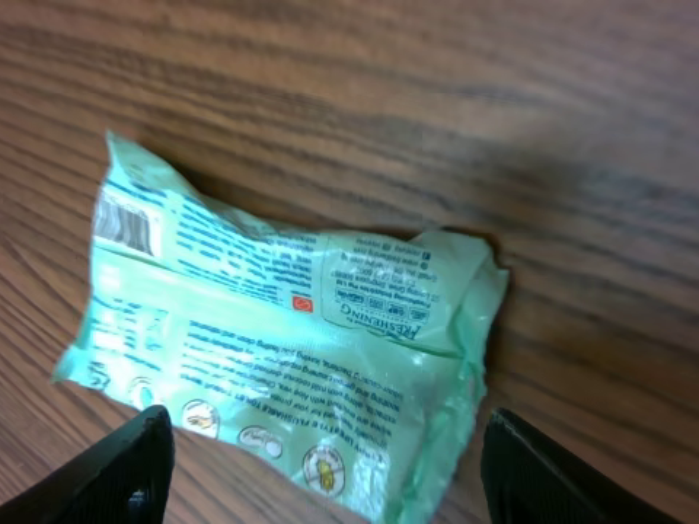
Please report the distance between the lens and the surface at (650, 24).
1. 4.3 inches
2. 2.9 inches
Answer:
1
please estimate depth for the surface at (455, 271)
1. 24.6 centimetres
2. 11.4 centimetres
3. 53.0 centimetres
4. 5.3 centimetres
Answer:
2
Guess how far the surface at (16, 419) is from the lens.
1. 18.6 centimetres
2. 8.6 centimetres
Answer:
1
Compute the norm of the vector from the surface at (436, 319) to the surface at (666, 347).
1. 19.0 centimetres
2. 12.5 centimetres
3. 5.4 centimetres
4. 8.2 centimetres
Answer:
3
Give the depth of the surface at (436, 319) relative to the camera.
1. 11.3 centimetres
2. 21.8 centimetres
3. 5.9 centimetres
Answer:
1
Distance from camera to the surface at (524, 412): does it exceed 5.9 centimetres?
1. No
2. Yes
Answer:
2
